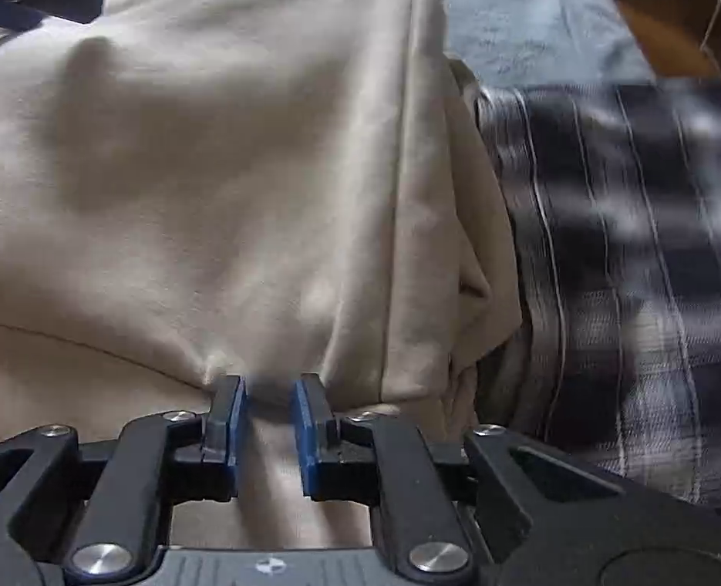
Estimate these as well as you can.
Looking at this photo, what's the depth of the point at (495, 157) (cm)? 24.4 centimetres
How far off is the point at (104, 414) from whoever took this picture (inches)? 5.1 inches
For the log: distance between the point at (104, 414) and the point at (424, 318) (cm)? 9.0 centimetres
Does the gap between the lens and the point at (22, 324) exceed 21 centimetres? no
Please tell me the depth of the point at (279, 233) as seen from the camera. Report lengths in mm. 162 millimetres
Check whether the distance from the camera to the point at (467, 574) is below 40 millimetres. no
